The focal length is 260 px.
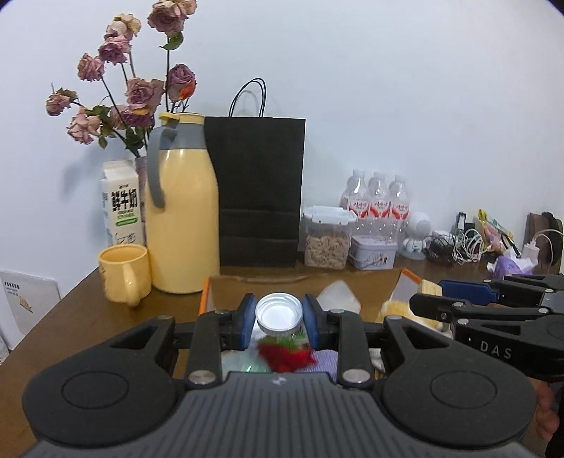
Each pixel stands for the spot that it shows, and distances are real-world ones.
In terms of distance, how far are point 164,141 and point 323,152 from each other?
0.403 meters

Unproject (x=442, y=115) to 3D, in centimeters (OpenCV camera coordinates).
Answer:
(50.1, -37.1, 63.8)

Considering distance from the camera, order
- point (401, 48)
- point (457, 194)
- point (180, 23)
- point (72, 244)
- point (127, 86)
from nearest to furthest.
point (180, 23) → point (127, 86) → point (401, 48) → point (72, 244) → point (457, 194)

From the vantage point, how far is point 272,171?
0.542 m

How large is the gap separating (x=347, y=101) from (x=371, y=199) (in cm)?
26.9

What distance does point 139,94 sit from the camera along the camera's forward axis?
1.227 feet

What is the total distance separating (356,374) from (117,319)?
40.0 cm

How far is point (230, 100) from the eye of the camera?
1.937ft

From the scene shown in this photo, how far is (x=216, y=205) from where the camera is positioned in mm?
464

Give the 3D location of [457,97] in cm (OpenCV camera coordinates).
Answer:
(57.2, -44.6, 62.0)

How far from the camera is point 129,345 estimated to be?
0.250 ft

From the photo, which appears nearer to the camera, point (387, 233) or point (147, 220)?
point (147, 220)

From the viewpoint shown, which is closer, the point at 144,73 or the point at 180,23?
the point at 180,23

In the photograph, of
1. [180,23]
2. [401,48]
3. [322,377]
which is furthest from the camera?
[401,48]

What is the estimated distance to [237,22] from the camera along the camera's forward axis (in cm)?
52.1

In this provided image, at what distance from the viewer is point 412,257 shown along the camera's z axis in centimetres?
69.1

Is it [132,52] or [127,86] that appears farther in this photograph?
[132,52]

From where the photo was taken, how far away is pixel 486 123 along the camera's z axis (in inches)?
25.50

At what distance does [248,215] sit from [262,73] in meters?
0.369

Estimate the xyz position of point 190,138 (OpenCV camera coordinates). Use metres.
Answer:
(-0.151, -0.163, 0.403)

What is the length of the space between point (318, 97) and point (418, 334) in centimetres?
65.6

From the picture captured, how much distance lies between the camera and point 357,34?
552 mm

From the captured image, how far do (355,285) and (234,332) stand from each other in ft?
1.113
